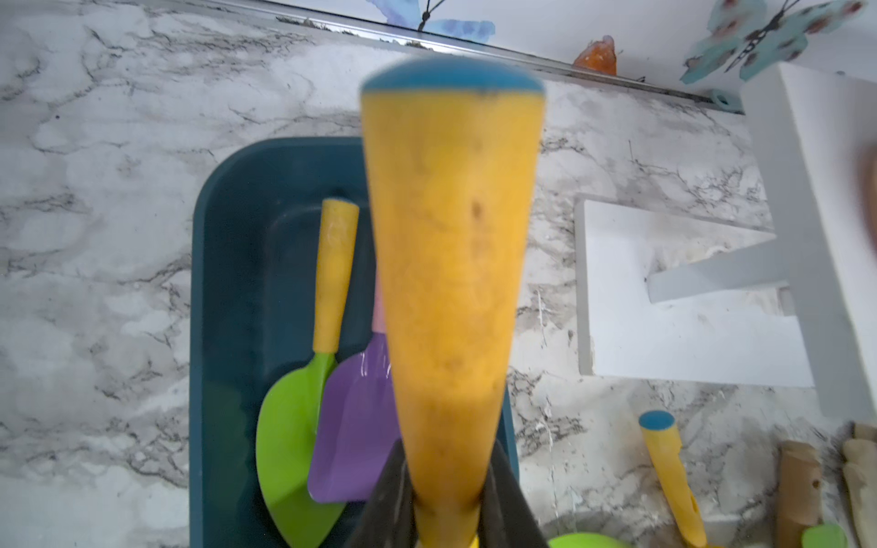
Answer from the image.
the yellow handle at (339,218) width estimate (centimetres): 2
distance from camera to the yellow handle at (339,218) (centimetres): 21
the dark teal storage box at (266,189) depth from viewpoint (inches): 8
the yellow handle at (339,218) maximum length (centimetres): 10
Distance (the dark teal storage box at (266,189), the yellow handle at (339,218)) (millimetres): 52
